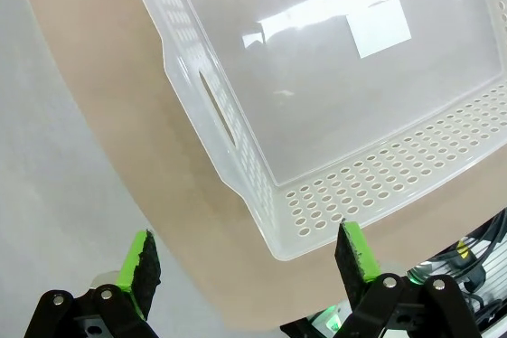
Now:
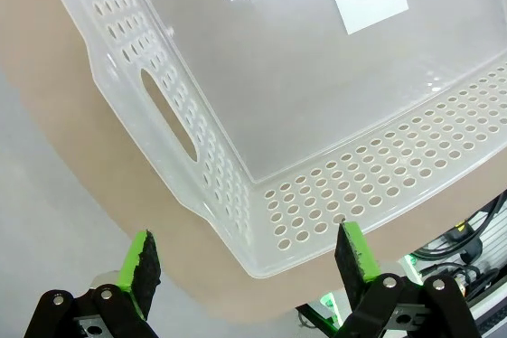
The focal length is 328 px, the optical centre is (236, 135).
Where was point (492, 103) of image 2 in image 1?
[485, 117]
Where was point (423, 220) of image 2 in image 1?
[427, 232]
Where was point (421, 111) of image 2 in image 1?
[423, 126]
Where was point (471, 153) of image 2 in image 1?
[465, 155]
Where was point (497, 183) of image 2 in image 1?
[496, 200]
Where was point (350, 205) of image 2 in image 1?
[361, 199]
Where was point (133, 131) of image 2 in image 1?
[191, 114]
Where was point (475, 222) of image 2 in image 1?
[478, 252]
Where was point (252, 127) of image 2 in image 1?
[278, 134]
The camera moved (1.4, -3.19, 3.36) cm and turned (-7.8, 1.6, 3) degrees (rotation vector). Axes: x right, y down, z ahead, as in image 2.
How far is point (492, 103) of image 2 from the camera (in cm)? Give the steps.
In image 1: (485, 117)
Lens distortion: too large to triangulate
Estimated depth ≈ 18.2 cm
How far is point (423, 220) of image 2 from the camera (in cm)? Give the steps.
In image 1: (427, 232)
Lens distortion: too large to triangulate
Estimated depth ≈ 27.5 cm
